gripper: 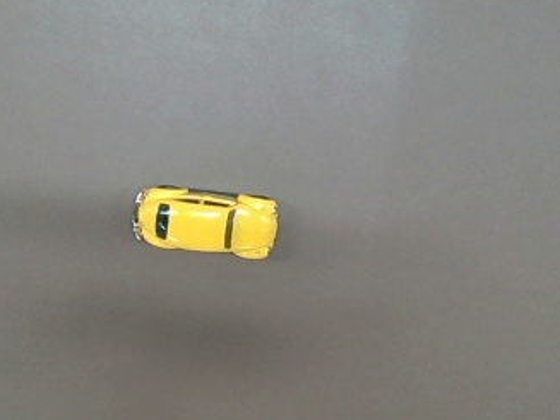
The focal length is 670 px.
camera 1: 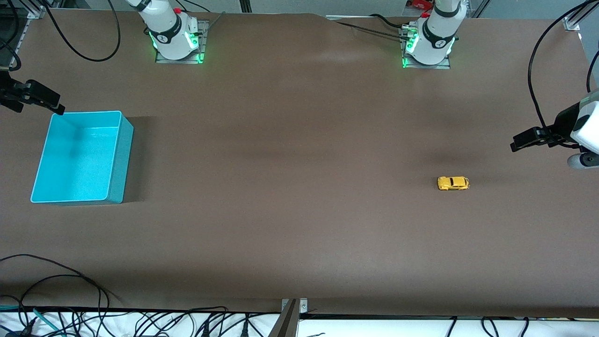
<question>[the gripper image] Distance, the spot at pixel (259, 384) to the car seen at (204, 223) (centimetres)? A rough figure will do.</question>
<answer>about 15 centimeters</answer>
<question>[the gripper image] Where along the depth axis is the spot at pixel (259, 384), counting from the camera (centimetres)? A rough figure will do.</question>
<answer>about 54 centimeters</answer>
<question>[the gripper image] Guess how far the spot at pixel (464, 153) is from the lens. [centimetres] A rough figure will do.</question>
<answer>about 53 centimeters</answer>
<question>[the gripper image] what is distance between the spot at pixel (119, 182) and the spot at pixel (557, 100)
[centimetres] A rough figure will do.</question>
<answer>about 34 centimeters</answer>
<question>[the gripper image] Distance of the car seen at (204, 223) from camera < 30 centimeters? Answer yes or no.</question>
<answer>no</answer>
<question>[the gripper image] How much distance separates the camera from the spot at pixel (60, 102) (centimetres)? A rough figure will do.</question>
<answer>about 49 centimeters</answer>
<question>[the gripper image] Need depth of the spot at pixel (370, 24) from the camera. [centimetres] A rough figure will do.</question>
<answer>about 51 centimeters</answer>
